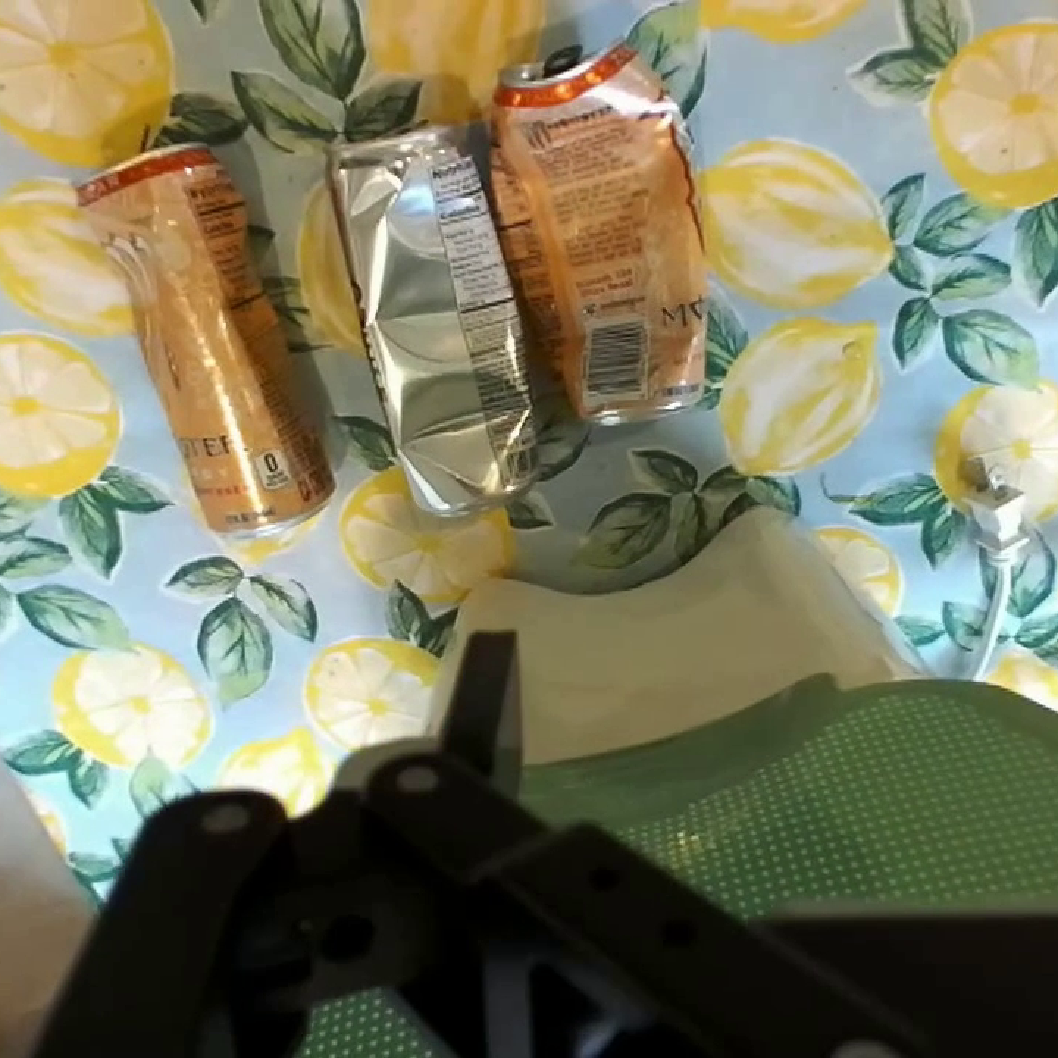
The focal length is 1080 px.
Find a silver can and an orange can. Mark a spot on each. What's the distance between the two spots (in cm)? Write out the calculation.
Silver can: at (438, 316), depth ≈ 43.7 cm
Orange can: at (210, 344), depth ≈ 42.6 cm
Gap in the image plane ≈ 8.9 cm
Depth gap = 43.7 − 42.6 = 1.1 cm
Distance = √(gap in the image plane² + depth gap²) = √(8.9² + 1.1²) = 9.0 cm
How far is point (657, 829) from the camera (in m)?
0.27
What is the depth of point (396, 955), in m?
0.12
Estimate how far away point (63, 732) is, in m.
0.56
